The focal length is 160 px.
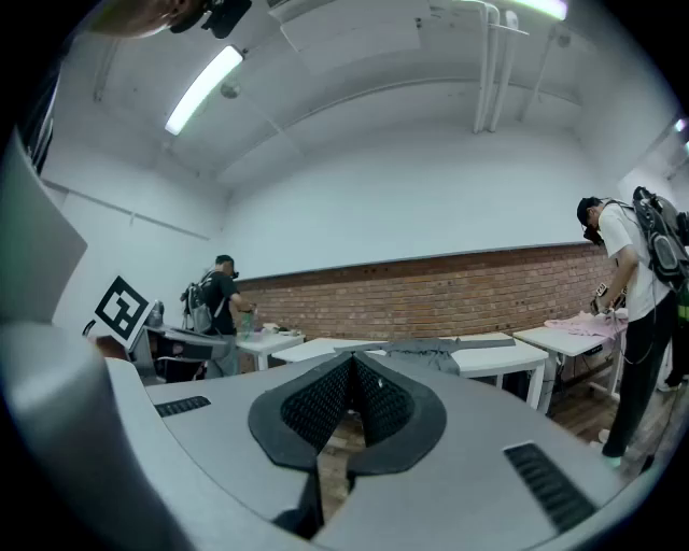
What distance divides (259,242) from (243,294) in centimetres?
81.4

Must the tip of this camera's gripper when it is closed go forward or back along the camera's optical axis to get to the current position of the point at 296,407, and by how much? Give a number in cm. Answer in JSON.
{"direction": "back", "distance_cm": 5.0}

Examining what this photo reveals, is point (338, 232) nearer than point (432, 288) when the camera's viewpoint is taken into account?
No

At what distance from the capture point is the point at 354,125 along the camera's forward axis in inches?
60.99

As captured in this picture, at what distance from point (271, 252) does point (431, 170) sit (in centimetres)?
191.5

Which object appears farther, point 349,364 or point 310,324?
point 310,324

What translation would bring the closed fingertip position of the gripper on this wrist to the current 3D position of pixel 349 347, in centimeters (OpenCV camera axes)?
(-2.7, 50.3, 107.4)

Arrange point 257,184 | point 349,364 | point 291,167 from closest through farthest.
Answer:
point 349,364 < point 291,167 < point 257,184

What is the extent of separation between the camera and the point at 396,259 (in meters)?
1.318

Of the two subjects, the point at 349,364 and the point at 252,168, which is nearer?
the point at 349,364

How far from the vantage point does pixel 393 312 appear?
1.376 meters

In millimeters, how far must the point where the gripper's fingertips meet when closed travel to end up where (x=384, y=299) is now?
1355

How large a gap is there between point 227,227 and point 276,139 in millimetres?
1615

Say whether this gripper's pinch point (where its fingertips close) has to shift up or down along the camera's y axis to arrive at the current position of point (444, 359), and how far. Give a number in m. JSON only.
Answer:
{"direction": "down", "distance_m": 0.370}

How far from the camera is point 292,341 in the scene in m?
1.422

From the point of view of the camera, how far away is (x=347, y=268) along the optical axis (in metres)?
1.590

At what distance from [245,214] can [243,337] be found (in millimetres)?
1809

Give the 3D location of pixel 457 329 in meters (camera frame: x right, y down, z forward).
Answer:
(0.850, 0.457, 1.173)

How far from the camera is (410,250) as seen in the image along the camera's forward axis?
1273 millimetres

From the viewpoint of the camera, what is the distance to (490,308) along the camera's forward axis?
1.103 meters

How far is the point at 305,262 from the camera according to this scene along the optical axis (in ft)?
5.261

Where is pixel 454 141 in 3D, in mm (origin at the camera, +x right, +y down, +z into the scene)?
(1055, -1393, 1248)

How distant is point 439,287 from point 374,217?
84.0 cm

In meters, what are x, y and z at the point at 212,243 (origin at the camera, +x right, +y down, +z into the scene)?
(-2.332, -0.509, 2.166)

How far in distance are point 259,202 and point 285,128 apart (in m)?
1.066

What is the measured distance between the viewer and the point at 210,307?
109.4cm

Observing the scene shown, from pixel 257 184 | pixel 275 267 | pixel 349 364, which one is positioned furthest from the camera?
pixel 257 184
